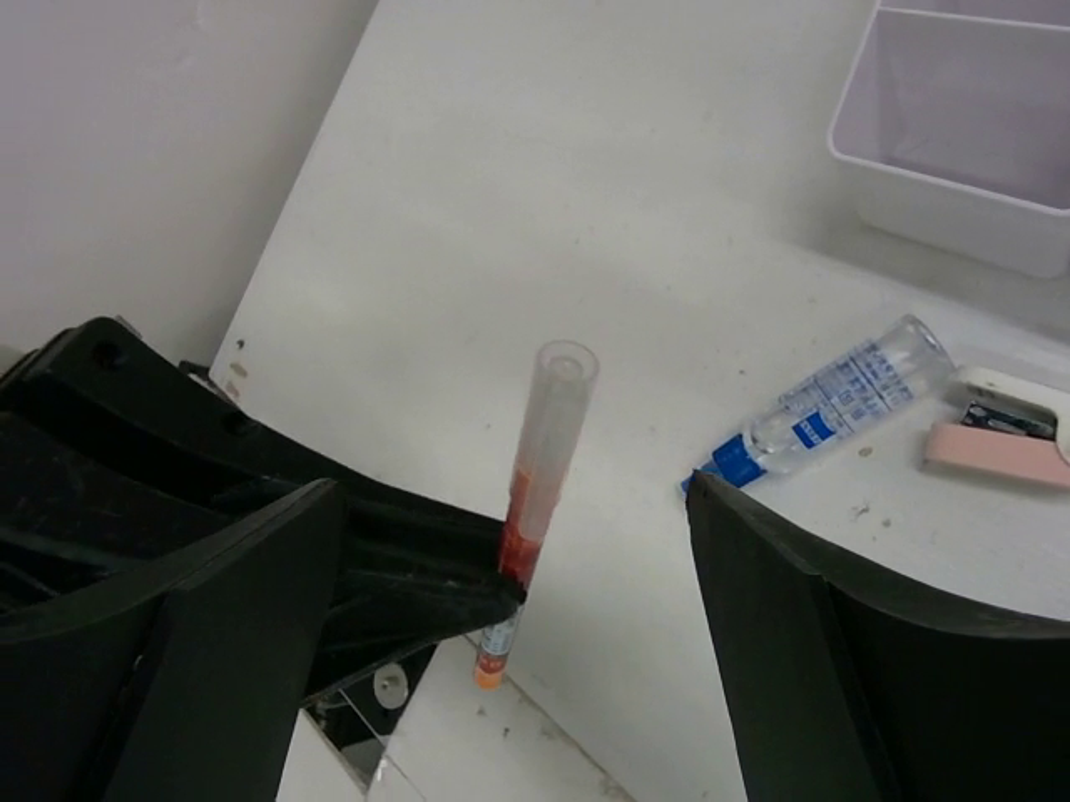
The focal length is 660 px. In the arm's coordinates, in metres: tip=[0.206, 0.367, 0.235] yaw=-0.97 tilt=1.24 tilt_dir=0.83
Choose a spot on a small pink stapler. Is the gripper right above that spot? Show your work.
Small pink stapler: pixel (1012, 435)
Going straight down, the gripper lands at: (771, 550)
Offset right in the picture: about 0.103 m
Offset up in the picture: about 0.036 m
Picture right, in the arm's axes = (cos(yaw), sin(yaw)) = (cos(-0.97), sin(-0.97)) = (0.565, -0.825)
Picture up, in the arm's axes = (-sin(yaw), cos(yaw)) = (0.825, 0.565)
Move = offset right * picture right + offset up * picture up = 0.103 * (0.565, -0.825) + 0.036 * (0.825, 0.565) = (0.088, -0.065) m
Target = tip + move = (0.206, 0.367) + (0.088, -0.065) = (0.294, 0.302) m
Length of the move = sqrt(0.088^2 + (-0.065)^2) = 0.109 m
Lined up (within 0.02 m)? 0.109 >= 0.02, so no
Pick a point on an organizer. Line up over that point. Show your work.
Organizer: pixel (948, 134)
Going straight down, the gripper lands at: (771, 550)
Offset right in the picture: about 0.105 m
Offset up in the picture: about 0.174 m
Picture right, in the arm's axes = (cos(yaw), sin(yaw)) = (cos(-0.97), sin(-0.97)) = (0.565, -0.825)
Picture up, in the arm's axes = (-sin(yaw), cos(yaw)) = (0.825, 0.565)
Move = offset right * picture right + offset up * picture up = 0.105 * (0.565, -0.825) + 0.174 * (0.825, 0.565) = (0.203, 0.012) m
Target = tip + move = (0.206, 0.367) + (0.203, 0.012) = (0.409, 0.379) m
Length of the move = sqrt(0.203^2 + 0.012^2) = 0.203 m
Already lined up (within 0.02 m)? 0.203 >= 0.02, so no
